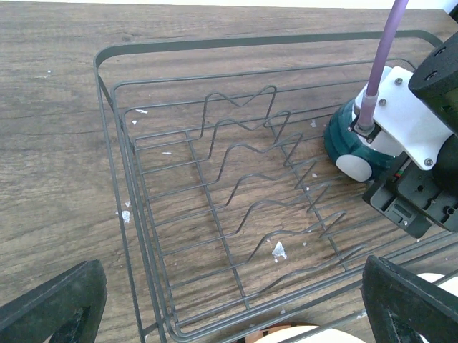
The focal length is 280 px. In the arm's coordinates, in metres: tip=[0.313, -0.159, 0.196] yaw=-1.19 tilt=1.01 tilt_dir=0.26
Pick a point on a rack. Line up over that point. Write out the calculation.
Rack: at (236, 128)
Going straight down, the gripper lands at: (196, 320)
Gap right in the image ≈ 0.039 m
Gap up in the image ≈ 0.224 m
Image right, in the arm's axes = (cos(yaw), sin(yaw)) = (cos(-1.19), sin(-1.19)) = (0.372, -0.928)
Image up, in the arm's axes = (-sin(yaw), cos(yaw)) = (0.928, 0.372)
Move = gap right × image right + gap up × image up = 0.039 × (0.372, -0.928) + 0.224 × (0.928, 0.372) = (0.222, 0.047) m
Goal = tip + move = (0.313, -0.159) + (0.222, 0.047) = (0.535, -0.112) m
Length of the move = √(0.222² + 0.047²) = 0.227 m
Lined up to begin with (within 0.02 m)? 0.227 ≥ 0.02, so no
